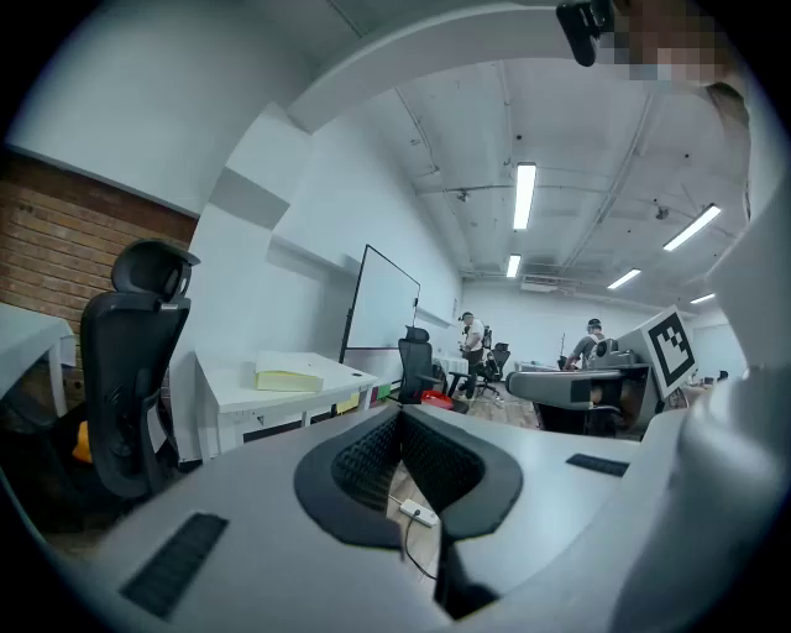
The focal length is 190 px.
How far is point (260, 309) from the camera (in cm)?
108.6
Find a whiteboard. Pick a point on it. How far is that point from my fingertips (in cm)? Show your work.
Where the fingertips would meet: pixel (409, 400), depth ≈ 11.0 cm
Whiteboard: pixel (386, 296), depth ≈ 183.7 cm
Ahead = object depth - fingertip depth = 183.7 - 11.0 = 172.7 cm
Right of the fingertips ≈ -11.0 cm
Down from the fingertips ≈ -23.5 cm
Straight-line distance = sqrt(ahead^2 + right^2 + down^2) = sqrt(172.7^2 + (-11.0)^2 + (-23.5)^2) = 174.6 cm
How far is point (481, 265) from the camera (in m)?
4.875
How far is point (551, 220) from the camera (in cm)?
249.2
